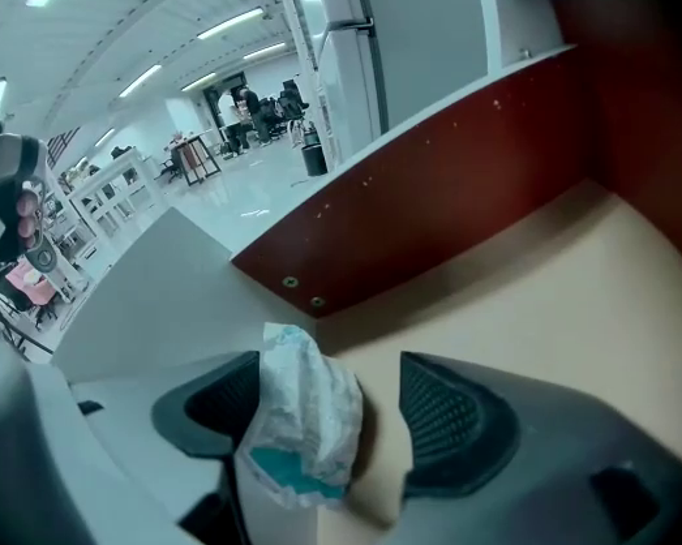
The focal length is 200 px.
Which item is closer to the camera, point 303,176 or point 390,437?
point 390,437

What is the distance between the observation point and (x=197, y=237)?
113 mm

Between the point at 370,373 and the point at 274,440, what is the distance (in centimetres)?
7.2

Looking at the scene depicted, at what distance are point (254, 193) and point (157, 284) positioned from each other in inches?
74.80

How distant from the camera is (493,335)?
0.095 metres

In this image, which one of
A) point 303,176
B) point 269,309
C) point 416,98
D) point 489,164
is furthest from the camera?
point 303,176

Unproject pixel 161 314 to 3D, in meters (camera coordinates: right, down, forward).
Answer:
(-0.090, 0.023, 0.076)

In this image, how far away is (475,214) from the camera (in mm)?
111

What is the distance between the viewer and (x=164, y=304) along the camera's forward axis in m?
0.080

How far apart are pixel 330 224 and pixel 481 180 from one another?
93 millimetres

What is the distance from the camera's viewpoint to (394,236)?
121 mm

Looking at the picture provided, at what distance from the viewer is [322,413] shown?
0.086 m

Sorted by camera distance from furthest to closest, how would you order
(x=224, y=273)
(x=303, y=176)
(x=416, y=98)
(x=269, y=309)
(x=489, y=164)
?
(x=303, y=176)
(x=416, y=98)
(x=269, y=309)
(x=224, y=273)
(x=489, y=164)

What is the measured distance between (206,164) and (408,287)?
422.4 cm

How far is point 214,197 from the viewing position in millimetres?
1928

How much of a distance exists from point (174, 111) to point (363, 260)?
5.490 metres

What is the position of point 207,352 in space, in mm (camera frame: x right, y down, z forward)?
(-71, 45, 90)

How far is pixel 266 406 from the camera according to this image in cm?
8.6

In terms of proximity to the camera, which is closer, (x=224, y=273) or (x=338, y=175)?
(x=338, y=175)

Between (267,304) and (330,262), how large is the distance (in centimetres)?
5.9

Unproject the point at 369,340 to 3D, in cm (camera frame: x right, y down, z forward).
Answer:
(2.1, 5.0, 14.0)

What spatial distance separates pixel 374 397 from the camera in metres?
0.113
